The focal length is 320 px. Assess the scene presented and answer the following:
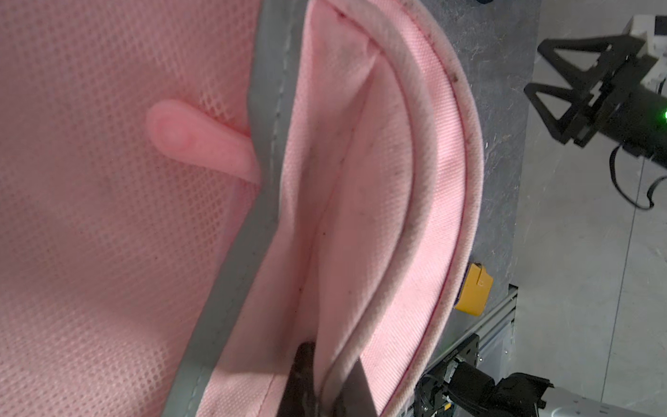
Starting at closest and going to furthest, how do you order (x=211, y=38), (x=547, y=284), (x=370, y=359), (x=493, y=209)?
(x=211, y=38) → (x=370, y=359) → (x=493, y=209) → (x=547, y=284)

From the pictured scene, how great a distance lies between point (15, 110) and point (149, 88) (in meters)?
0.03

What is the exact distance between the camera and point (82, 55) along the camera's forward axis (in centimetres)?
6.0

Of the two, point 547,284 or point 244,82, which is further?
point 547,284

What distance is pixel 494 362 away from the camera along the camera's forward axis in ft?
2.46

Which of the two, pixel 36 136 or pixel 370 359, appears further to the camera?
pixel 370 359

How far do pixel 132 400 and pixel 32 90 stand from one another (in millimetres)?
79

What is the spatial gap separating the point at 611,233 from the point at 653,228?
5.9 centimetres

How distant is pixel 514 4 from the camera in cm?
52.7

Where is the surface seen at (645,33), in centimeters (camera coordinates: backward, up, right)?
(-33.7, 17.7, 33.8)

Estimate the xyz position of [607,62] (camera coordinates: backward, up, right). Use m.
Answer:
(-0.317, 0.139, 0.278)

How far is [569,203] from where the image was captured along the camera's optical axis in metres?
0.68

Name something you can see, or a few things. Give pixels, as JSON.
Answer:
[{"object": "student bag", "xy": [70, 257]}]

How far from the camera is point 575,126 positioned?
0.38 m

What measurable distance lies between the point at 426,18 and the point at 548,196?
0.77 m

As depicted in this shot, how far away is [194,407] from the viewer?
9.7cm

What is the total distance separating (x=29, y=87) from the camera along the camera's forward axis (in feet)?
0.20

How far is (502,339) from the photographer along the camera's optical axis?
762 mm
